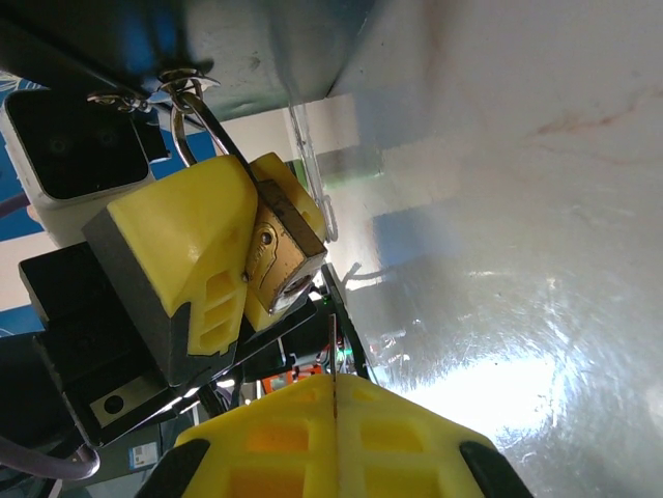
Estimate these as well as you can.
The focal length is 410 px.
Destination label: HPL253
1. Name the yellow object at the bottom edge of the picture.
A gripper finger
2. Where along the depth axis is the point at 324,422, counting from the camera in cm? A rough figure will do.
About 7 centimeters
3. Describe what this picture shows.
A brass padlock hangs by its shackle from a metal fitting beside a shiny metal surface, with a yellow and black gripper around it and another yellow gripper finger at the bottom edge.
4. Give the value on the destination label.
The destination label reads HPL253.
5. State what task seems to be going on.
Handling a padlock with a gripper
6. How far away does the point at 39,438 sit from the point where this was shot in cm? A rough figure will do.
About 19 centimeters
